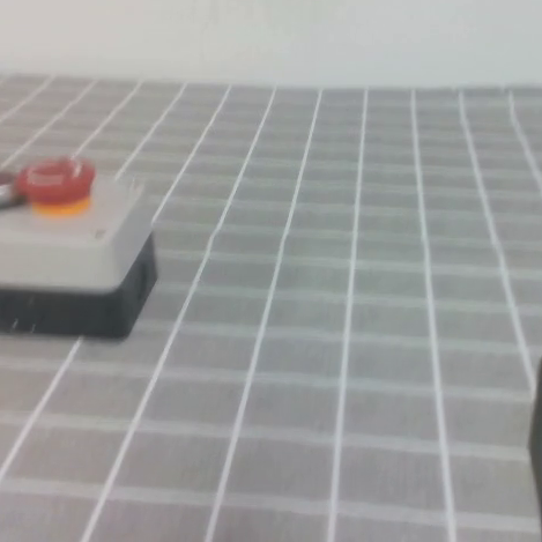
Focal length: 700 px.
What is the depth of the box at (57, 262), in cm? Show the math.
Real size ≈ 9.3 cm
Edge pixels: (57, 158), (57, 335)
Size in pixels = 335 - 158 = 177 px
Distance = focal length × real size / size in pixels = 700 × 9.3 / 177 = 36.8 cm
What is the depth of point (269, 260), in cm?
44.5
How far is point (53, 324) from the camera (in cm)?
36.8
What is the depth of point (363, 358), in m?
0.365
